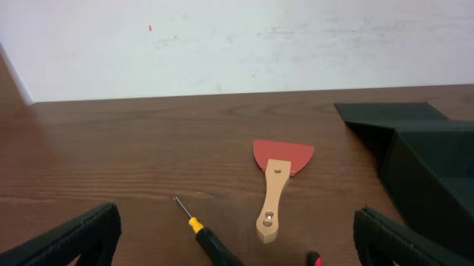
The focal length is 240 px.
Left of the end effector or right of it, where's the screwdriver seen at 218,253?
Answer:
Left for the screwdriver seen at 218,253.
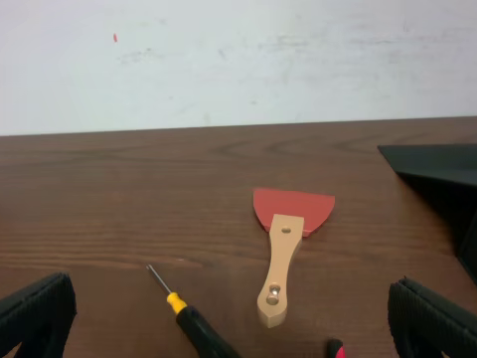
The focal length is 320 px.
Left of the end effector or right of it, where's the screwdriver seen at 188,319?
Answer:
Left for the screwdriver seen at 188,319.
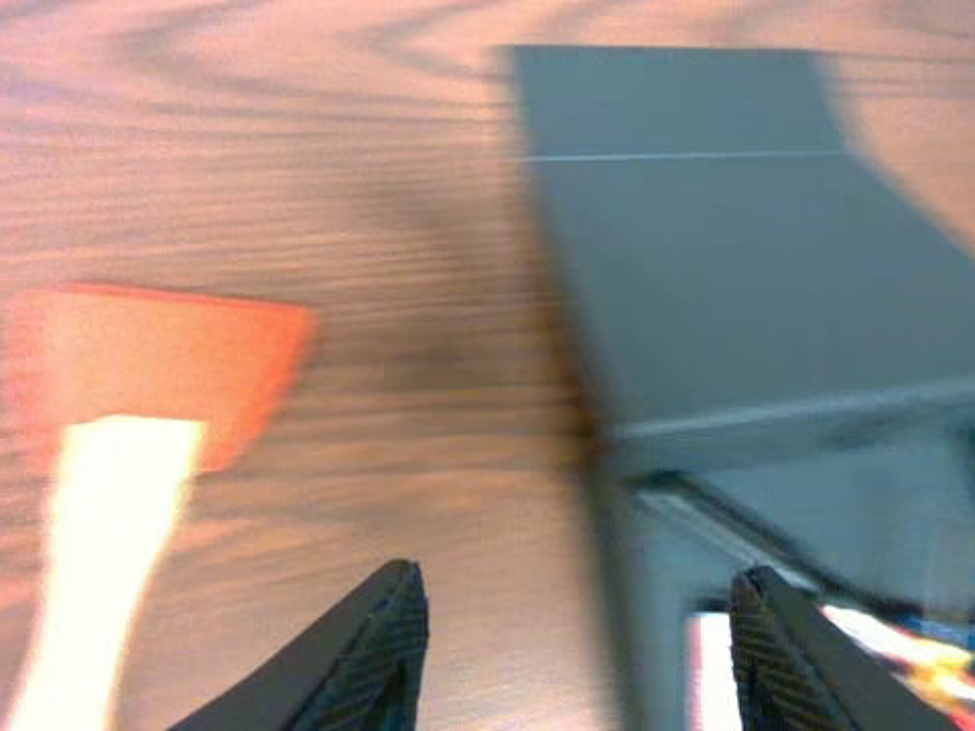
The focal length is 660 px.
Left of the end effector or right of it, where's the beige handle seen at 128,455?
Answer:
Left for the beige handle seen at 128,455.
